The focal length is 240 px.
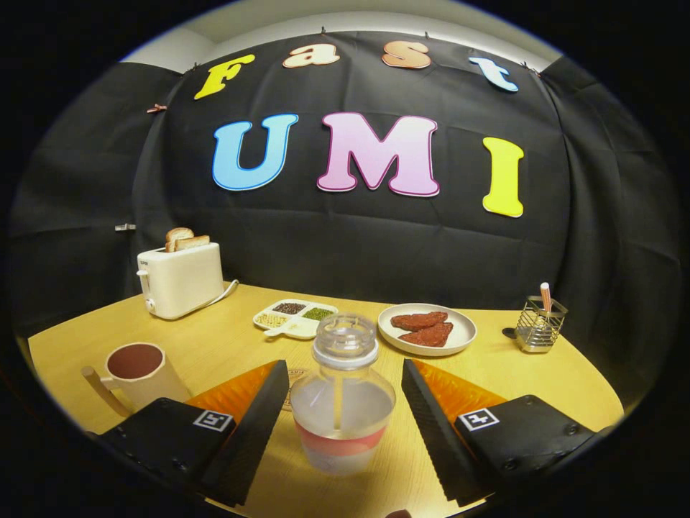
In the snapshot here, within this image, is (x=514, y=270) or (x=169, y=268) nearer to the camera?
(x=169, y=268)

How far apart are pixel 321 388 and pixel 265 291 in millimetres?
576

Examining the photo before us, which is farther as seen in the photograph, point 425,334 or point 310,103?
point 310,103

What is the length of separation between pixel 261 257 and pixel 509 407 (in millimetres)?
728

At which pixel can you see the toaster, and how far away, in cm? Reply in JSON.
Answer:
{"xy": [180, 279], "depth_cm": 43.2}

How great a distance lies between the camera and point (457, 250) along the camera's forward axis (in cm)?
61.3

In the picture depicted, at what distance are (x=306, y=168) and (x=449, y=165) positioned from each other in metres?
0.411

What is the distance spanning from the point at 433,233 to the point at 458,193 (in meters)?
0.153

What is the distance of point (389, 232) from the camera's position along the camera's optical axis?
0.628 meters

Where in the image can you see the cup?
(136, 370)

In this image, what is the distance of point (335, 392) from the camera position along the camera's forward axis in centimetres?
11.4

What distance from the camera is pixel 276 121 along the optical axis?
61.8cm

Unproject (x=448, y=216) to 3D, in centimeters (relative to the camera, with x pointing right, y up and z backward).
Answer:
(28.5, 13.9, -60.1)

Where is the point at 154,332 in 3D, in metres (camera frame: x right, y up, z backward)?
(-0.402, -0.170, -0.349)

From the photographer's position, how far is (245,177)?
667 millimetres

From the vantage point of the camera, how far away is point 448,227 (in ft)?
1.986

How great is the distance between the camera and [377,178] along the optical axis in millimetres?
608

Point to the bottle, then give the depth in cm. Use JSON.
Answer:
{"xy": [343, 417], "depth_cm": 10.7}

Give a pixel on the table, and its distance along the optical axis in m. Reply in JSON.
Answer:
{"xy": [531, 370], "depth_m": 0.272}

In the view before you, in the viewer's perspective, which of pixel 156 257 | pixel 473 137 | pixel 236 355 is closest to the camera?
pixel 236 355

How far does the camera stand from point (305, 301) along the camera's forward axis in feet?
1.843
